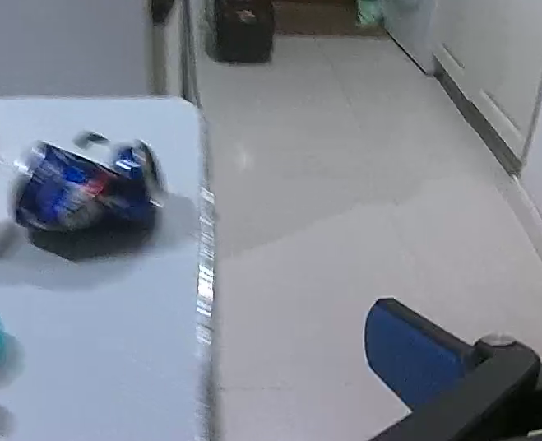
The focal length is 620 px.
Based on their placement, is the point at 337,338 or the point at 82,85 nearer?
the point at 82,85

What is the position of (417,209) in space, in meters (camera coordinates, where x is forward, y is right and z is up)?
(1.786, 0.434, 0.027)

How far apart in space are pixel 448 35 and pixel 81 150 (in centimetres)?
210.3

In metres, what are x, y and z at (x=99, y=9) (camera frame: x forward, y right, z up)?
(1.038, -0.304, 0.382)

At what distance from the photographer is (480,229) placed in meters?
1.724

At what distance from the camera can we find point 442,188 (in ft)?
6.161

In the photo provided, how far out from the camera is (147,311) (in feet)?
1.222

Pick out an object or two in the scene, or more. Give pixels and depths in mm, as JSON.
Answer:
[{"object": "table", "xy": [99, 384], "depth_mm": 324}, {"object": "blue wrapper", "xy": [86, 191], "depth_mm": 396}]

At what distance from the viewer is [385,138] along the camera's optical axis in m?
2.106

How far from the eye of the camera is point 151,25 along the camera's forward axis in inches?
42.70

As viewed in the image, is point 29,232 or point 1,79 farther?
point 1,79

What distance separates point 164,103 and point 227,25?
6.559ft

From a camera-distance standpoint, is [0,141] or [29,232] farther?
[0,141]

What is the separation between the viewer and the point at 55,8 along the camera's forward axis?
1024 millimetres

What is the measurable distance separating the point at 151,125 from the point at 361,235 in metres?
1.176

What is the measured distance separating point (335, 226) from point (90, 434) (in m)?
1.423

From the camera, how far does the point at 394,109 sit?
7.538 feet

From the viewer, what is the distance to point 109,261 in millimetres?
408
